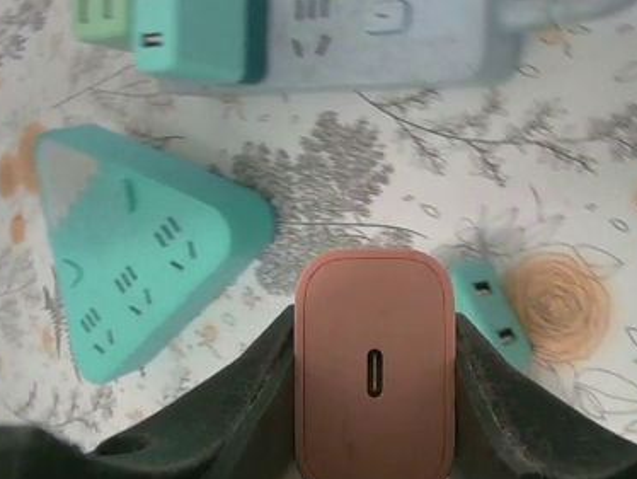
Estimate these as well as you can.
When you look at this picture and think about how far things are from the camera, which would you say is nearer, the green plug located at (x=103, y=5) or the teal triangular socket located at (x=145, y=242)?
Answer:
the green plug
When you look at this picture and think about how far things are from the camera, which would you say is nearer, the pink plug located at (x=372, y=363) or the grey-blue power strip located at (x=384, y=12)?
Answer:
the pink plug
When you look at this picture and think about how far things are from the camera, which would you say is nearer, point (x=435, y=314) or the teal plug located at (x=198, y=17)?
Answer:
point (x=435, y=314)
